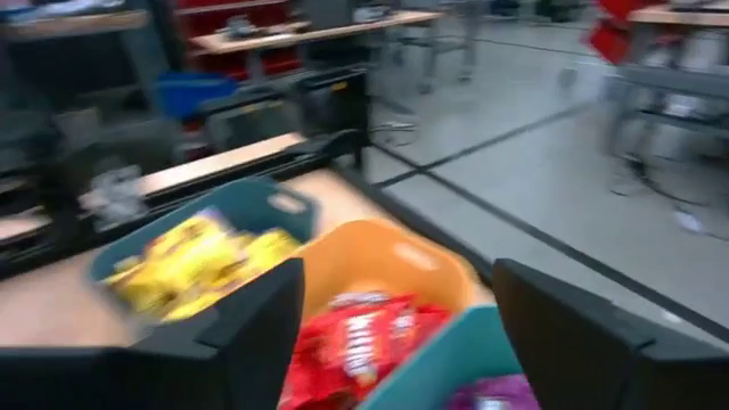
Query: In the picture, is moving to the purple candy packet at (497, 393) from the centre a move towards or away from the right edge?
Result: towards
Query: To get the purple candy packet at (497, 393) out of the picture by the longest sideways route, do I slide it left or right?
Result: left
